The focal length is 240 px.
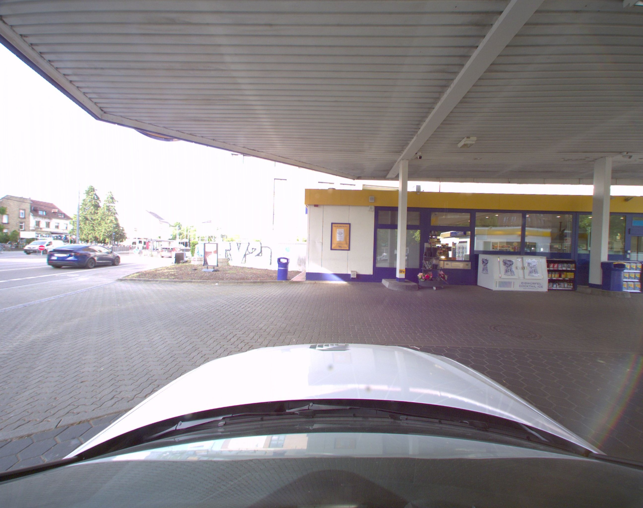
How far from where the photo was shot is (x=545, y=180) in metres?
10.5

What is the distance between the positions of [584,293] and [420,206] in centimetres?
603

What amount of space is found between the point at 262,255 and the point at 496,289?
12.9 meters

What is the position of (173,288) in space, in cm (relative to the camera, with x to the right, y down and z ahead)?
(-566, 131, 893)

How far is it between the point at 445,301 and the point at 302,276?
5.86 metres

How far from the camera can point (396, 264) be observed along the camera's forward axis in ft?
30.7

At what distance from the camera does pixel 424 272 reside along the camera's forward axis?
27.1 feet

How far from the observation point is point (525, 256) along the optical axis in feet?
27.2

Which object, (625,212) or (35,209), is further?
(35,209)

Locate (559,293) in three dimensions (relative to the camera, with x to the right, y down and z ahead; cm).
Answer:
(770, 133, 792)

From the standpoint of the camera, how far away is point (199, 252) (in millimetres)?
21807

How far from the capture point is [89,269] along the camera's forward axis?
16.2 meters

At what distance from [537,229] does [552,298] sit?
9.21m

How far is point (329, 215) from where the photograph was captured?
936 centimetres

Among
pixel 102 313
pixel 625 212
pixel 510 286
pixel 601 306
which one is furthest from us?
pixel 625 212

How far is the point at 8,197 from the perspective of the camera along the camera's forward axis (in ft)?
188

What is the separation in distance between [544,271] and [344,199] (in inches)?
289

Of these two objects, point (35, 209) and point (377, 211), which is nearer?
point (377, 211)

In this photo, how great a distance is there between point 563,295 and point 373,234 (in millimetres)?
6291

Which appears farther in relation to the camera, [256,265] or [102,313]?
[256,265]

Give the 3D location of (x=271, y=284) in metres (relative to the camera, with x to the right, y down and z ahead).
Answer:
(-2.08, 1.21, 9.25)

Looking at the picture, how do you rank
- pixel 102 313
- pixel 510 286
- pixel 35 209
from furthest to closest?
pixel 35 209
pixel 510 286
pixel 102 313

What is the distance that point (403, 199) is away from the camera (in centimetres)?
838
